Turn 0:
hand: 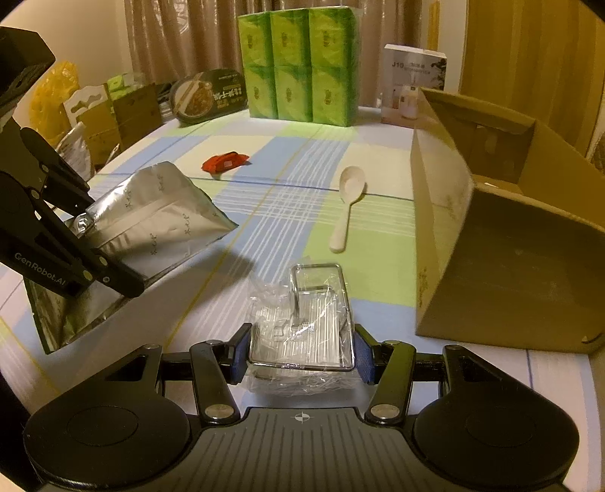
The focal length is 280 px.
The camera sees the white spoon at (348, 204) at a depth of 32.9 centimetres.
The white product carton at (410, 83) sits 47.2 centimetres from the camera.
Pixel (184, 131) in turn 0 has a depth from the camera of 57.3 centimetres.
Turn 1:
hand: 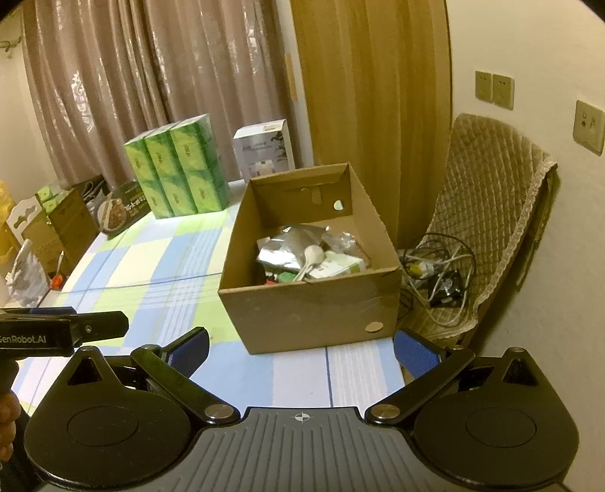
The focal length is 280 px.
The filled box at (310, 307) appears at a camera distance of 32.9 centimetres.
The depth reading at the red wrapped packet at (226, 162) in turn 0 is 40.0 centimetres.
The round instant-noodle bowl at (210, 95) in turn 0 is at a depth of 59.0 centimetres.
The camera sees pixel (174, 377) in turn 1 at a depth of 6.8 centimetres.
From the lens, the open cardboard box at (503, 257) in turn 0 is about 13.2 centimetres away.
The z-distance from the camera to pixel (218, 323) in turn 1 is 45.2 centimetres.
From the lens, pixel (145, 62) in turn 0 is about 136.6 centimetres away.
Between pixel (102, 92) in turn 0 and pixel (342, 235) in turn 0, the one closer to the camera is pixel (342, 235) in turn 0.
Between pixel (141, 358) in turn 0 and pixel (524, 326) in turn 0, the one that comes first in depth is pixel (141, 358) in turn 0.
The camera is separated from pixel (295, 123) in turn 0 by 56.1 centimetres.
